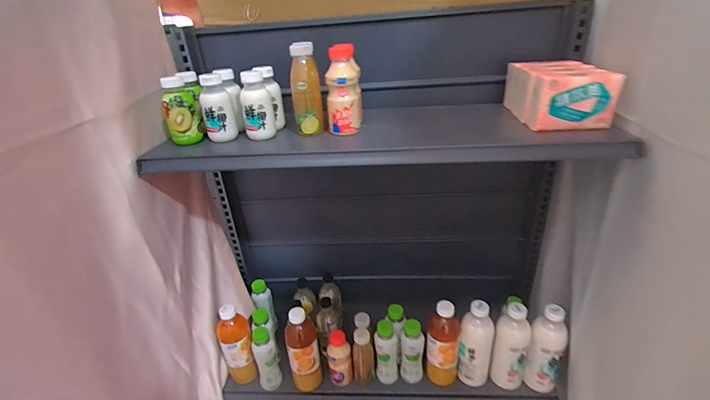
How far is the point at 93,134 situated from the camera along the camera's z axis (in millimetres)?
607

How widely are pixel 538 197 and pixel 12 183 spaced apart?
1086 mm

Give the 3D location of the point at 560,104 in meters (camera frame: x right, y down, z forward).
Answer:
(0.372, -0.172, 0.641)

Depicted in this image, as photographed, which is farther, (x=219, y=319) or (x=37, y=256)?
(x=219, y=319)

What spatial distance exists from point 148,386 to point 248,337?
253mm

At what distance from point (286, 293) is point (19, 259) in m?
0.737

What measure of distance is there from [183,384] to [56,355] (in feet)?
1.076

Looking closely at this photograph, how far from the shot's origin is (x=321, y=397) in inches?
37.77

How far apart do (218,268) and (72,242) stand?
1.365ft

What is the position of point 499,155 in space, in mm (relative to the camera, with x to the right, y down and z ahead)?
(247, -75, 603)

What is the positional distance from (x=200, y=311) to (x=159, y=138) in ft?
1.371

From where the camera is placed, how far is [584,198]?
78.9 cm

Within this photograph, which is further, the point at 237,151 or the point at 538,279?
the point at 538,279

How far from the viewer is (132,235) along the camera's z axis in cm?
66.4

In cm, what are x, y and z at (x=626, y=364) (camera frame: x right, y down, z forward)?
(50.9, 30.8, 66.4)

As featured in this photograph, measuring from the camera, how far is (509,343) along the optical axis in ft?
2.859

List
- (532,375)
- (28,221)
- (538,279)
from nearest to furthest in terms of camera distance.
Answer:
(28,221) → (532,375) → (538,279)

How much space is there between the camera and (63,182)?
553mm

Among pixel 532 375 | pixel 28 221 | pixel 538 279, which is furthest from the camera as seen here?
pixel 538 279

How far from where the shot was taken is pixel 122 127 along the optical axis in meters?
0.656

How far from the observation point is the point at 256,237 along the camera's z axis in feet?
3.622

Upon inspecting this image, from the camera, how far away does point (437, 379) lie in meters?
0.956

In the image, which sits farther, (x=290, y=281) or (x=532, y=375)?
(x=290, y=281)
